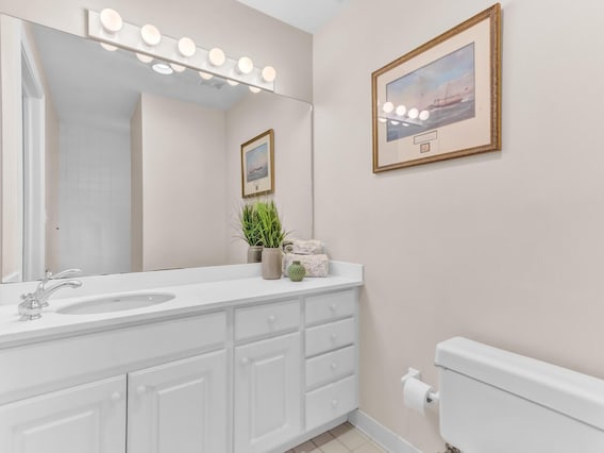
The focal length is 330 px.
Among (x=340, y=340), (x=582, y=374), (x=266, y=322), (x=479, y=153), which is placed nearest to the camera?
(x=582, y=374)

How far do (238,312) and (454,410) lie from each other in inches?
34.4

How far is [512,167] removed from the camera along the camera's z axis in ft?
3.68

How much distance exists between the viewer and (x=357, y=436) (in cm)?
170

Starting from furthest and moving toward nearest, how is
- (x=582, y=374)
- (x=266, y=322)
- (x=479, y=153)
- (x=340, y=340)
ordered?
(x=340, y=340), (x=266, y=322), (x=479, y=153), (x=582, y=374)

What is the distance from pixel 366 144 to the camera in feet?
5.64

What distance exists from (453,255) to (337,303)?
638 millimetres

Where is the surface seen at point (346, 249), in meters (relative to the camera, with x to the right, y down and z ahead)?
(0.26, 0.13, 1.86)

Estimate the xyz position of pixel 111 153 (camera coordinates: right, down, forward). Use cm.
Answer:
(-89, -34, 156)

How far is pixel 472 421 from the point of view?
3.41ft

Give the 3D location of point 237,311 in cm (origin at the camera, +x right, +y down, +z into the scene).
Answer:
(-26, 35, 136)

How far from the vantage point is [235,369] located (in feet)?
4.42

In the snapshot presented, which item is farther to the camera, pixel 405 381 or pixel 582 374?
pixel 405 381

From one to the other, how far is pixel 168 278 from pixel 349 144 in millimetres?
1195

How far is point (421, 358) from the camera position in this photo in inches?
56.9

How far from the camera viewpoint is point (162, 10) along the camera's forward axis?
1.64 m

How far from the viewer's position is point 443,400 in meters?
1.13

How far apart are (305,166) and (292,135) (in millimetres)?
207

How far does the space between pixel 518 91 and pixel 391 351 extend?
1228 mm

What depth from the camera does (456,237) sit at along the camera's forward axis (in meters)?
1.30

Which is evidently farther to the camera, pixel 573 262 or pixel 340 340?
pixel 340 340

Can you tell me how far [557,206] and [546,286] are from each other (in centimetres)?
26

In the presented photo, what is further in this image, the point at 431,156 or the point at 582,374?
the point at 431,156
